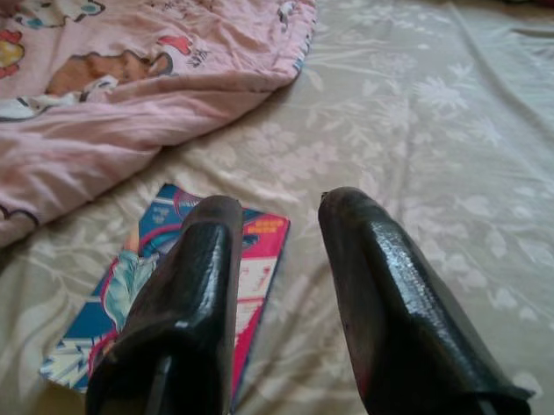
Is pixel column 495, row 291 nearer than 50 cm to the camera or not?
Answer: Yes
Which has the larger distance to the camera, pixel column 274, row 333 or pixel column 406, row 30? Tell me briefly.
Answer: Pixel column 406, row 30 is the more distant one.
Checking: how far is pixel column 335, row 389 from my camera right now? Tell me briefly.
Answer: Close to 27.7 cm.
So how far is pixel column 495, row 291 from pixel column 517, row 73? Tell me briefly.
Answer: Just about 47.1 cm.
Let me know the depth of pixel column 366, row 42. Tell me briefly.
Answer: 67.8 cm from the camera.
Give me the range from the camera to pixel column 517, row 73. Tell me briefly.
Answer: 61.1 cm from the camera.
Report the depth value at pixel column 53, row 16. Tell me briefly.
Answer: It's about 65.1 cm away.
